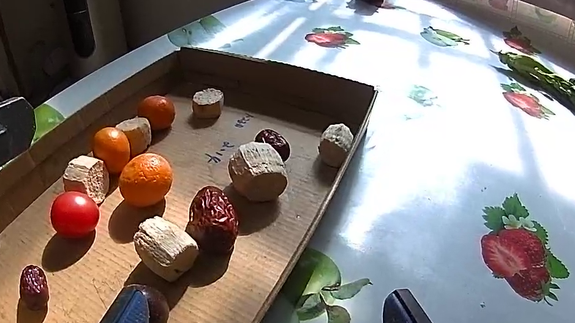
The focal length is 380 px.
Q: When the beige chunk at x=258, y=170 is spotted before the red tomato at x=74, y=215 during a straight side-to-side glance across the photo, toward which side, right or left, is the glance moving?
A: Left
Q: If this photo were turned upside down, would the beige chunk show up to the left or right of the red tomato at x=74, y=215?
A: Left
